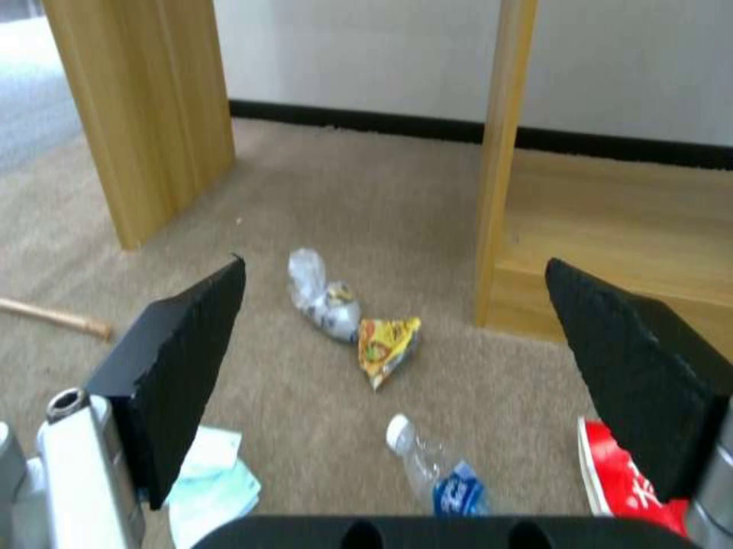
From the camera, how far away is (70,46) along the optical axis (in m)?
0.573

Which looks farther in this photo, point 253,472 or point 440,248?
point 440,248

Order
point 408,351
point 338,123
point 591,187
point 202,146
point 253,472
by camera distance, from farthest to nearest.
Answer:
1. point 338,123
2. point 202,146
3. point 591,187
4. point 408,351
5. point 253,472

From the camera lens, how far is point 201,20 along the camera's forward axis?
83.4 cm

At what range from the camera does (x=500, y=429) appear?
451 millimetres

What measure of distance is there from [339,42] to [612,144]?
0.795m

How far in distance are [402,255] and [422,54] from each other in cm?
55.6

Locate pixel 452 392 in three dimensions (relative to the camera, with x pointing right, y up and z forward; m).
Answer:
(0.117, -0.120, 0.490)

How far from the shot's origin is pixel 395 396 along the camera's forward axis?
0.487 metres

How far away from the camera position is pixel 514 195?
2.176 feet

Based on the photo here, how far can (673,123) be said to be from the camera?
3.053ft

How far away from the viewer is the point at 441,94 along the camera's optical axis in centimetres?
105.9

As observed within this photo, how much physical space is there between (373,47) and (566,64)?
520 mm

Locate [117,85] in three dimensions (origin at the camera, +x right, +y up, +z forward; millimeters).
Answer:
(-446, 255, 652)

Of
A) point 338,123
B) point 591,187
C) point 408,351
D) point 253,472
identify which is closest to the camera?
point 253,472

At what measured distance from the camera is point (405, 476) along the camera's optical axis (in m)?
0.414

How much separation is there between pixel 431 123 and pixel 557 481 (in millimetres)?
860

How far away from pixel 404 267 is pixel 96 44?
0.596 meters

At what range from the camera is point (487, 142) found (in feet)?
2.172

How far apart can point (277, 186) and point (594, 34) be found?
2.772 feet

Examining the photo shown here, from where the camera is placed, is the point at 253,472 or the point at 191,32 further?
the point at 191,32

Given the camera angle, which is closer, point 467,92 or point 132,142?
point 132,142

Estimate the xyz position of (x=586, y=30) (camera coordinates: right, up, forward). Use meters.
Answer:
(0.555, 0.460, 0.904)
